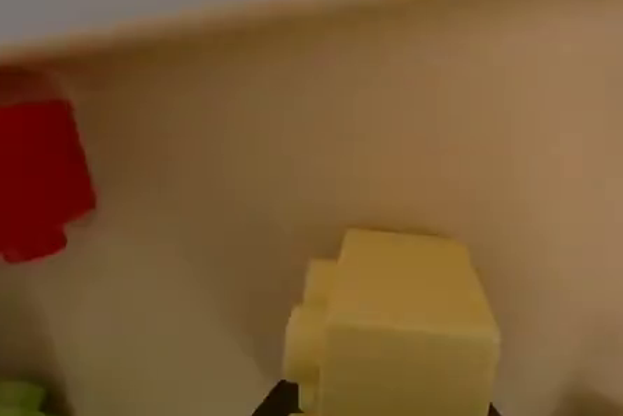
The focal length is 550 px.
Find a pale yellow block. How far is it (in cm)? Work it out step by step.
Pixel: (409, 332)
Endpoints: (317, 382), (491, 385)
Size in pixels = √((491 − 317)² + (385 − 382)²) = 174 px
Actual size ≈ 1.9 cm
Distance = focal length × actual size ÷ size in pixels = 550 × 1.9 ÷ 174 = 6.0 cm
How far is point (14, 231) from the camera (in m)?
0.080
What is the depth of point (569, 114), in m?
0.082
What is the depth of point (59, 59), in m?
0.089
